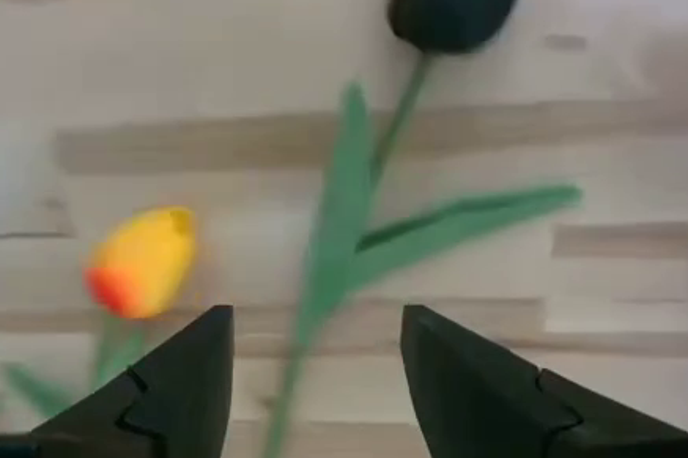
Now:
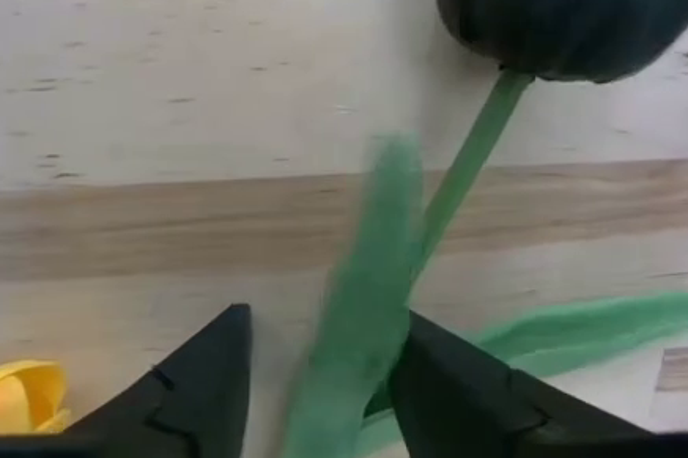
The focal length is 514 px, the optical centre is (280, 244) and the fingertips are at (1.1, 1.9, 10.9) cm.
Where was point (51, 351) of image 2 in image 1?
[187, 204]
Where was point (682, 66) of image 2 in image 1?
[546, 44]
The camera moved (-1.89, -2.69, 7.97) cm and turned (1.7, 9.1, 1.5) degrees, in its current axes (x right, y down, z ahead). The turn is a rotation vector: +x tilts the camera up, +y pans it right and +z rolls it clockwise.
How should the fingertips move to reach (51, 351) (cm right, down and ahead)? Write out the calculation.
Same point in image 1: (187, 204)
Lens distortion: small
Without the rotation = (187, 204) rotated by (-1.7, -9.1, -1.5) degrees = (99, 222)
Parallax in y = 222 - 351 = -129 px
Pixels from centre = 222 - 244 = -22 px
Depth = (focal length * move down - pixels from centre * move ahead) / parallax = (514 * (-2.69) - (-22) * 7.97) / (-129) = (-1382.66 - (-175.34)) / (-129) = -1207.32 / (-129) = 9.4 cm
Right of the camera = (x - centre x) * depth / focal length = (51 - 280) * 9.4 / 514 = -4.2 cm
Down from the camera = (y - centre y) * depth / focal length = (351 - 244) * 9.4 / 514 = 2.0 cm
Offset = (right, down, depth) - fingertips = (-4.2, 2.0, 9.4) - (1.1, 1.9, 10.9) = (-5.3, 0.1, -1.5) cm
Would the fingertips close on that exact spot? no
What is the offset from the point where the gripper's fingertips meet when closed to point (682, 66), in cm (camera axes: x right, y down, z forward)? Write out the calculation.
Same point in image 1: (546, 44)
Lens distortion: small
Without the rotation = (546, 44) rotated by (-1.7, -9.1, -1.5) degrees = (443, 68)
Parallax in x = 443 - 682 = -239 px
Pixels from centre = 443 - 280 = 163 px
Depth = (focal length * move right - pixels from centre * move ahead) / parallax = (514 * (-1.89) - 163 * 7.97) / (-239) = (-971.46 - 1299.11) / (-239) = -2270.57 / (-239) = 9.5 cm
Right of the camera = (x - centre x) * depth / focal length = (682 - 280) * 9.5 / 514 = 7.4 cm
Down from the camera = (y - centre y) * depth / focal length = (66 - 244) * 9.5 / 514 = -3.3 cm
Offset = (right, down, depth) - fingertips = (7.4, -3.3, 9.5) - (1.1, 1.9, 10.9) = (6.3, -5.2, -1.4) cm
Would the fingertips close on that exact spot? no
